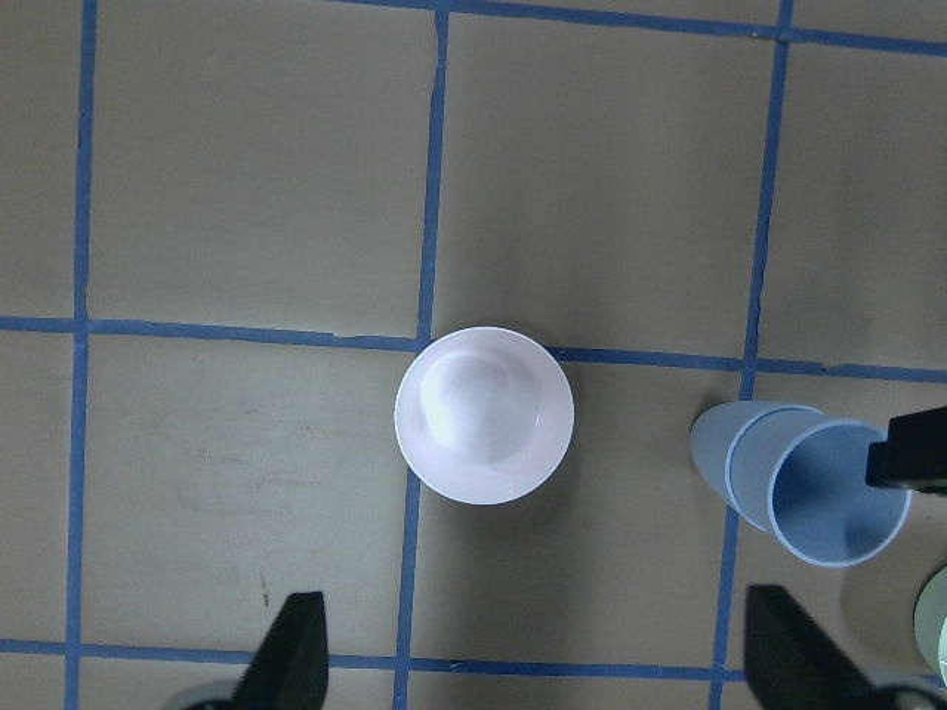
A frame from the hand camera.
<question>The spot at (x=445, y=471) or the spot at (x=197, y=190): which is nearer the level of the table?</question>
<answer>spot at (x=197, y=190)</answer>
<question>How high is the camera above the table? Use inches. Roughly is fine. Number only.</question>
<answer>20</answer>
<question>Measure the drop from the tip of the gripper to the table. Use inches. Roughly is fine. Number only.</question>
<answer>13</answer>
